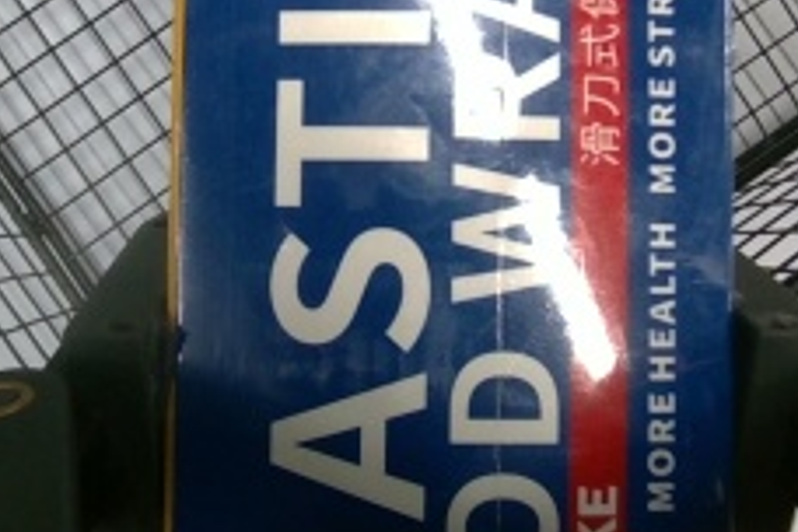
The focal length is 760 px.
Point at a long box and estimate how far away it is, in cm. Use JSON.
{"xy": [446, 236], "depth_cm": 7.4}
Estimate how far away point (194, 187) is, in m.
0.076
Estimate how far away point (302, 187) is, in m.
0.075
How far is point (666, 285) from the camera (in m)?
0.074
